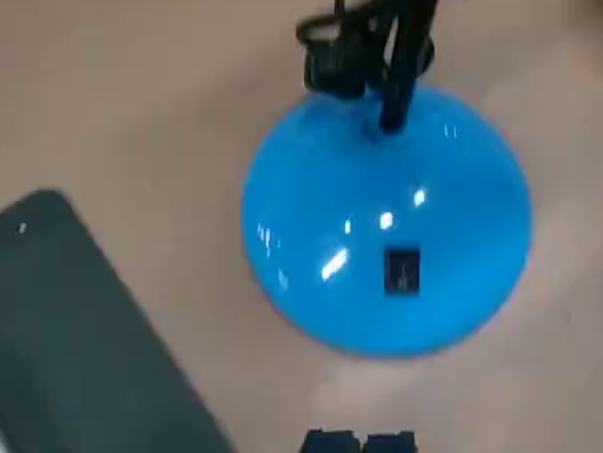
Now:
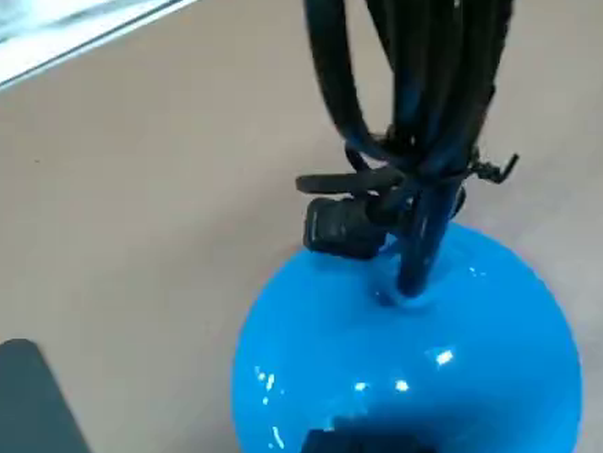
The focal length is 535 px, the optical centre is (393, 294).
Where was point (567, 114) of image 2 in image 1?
[518, 0]
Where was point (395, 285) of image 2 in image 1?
[379, 125]
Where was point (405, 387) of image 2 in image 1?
[388, 221]
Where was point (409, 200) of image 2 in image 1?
[395, 22]
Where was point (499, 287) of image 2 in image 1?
[463, 136]
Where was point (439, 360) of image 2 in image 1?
[415, 196]
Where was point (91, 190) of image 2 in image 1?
[101, 61]
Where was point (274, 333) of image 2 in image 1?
[277, 175]
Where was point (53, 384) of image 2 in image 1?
[84, 225]
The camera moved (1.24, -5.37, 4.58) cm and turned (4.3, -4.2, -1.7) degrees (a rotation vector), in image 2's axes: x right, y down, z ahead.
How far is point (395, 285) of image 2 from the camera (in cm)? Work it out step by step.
Match in image 1: (379, 125)
Lens distortion: small
Without the rotation = (379, 125) rotated by (-4.3, 4.2, 1.7) degrees = (422, 168)
Parallax in y = 168 - 285 = -117 px
Pixels from centre = 168 - 294 = -126 px
Depth = (focal length × move down - pixels from centre × move ahead) / parallax = (535 × (-5.37) - (-126) × 4.58) / (-117) = (-2872.95 - (-577.08)) / (-117) = -2295.87 / (-117) = 19.6 cm
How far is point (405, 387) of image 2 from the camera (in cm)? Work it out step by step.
Match in image 1: (388, 221)
Lens distortion: small
Without the rotation = (388, 221) rotated by (-4.3, 4.2, 1.7) degrees = (429, 262)
Parallax in y = 262 - 387 = -125 px
Pixels from centre = 262 - 294 = -32 px
Depth = (focal length × move down - pixels from centre × move ahead) / parallax = (535 × (-5.37) - (-32) × 4.58) / (-125) = (-2872.95 - (-146.56)) / (-125) = -2726.39 / (-125) = 21.8 cm
